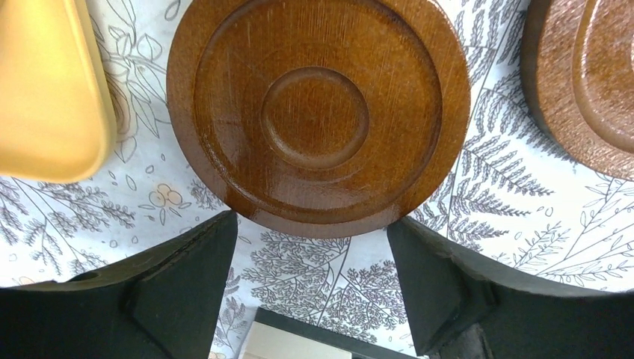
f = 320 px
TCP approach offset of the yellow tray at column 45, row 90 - 0.03 metres
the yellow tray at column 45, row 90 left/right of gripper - Left
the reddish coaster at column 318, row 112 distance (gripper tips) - 0.06 metres
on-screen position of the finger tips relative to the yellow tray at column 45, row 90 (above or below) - Below
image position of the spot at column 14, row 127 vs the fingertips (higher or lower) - Higher
